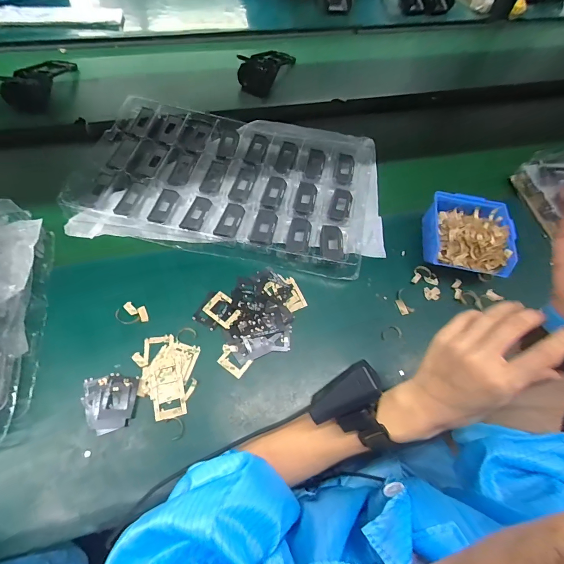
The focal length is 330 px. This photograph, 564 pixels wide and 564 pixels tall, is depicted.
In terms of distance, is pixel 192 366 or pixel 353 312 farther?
pixel 353 312

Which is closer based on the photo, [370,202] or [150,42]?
[370,202]

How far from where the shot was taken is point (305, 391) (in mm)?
455

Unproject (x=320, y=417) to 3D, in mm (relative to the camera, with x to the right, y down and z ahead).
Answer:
(36, 126, 306)

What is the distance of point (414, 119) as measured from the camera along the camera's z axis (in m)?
1.256

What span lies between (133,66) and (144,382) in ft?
2.566

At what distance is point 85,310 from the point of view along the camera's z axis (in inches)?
19.03

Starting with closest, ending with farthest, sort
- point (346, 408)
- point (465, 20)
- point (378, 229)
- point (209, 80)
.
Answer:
point (346, 408), point (378, 229), point (209, 80), point (465, 20)

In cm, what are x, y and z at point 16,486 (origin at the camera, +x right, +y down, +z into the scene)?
(-31.3, 24.1, 38.8)

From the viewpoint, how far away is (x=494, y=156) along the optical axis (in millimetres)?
826

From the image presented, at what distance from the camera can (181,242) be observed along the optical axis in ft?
1.811

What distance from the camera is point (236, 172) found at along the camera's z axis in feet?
2.042

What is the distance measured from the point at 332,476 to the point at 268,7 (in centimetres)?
137.9

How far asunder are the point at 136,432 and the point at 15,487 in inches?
5.59

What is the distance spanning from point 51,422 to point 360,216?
0.546m

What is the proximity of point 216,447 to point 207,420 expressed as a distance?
0.115ft

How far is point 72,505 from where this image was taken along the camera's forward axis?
0.378m

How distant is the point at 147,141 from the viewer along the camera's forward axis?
0.633 m

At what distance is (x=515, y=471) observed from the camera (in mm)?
310

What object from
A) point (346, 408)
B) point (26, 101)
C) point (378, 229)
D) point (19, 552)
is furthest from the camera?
point (26, 101)

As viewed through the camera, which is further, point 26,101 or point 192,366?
point 26,101

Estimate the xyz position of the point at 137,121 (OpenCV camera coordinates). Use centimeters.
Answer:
(-28.7, -32.1, 65.7)

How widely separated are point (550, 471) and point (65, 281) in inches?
24.70
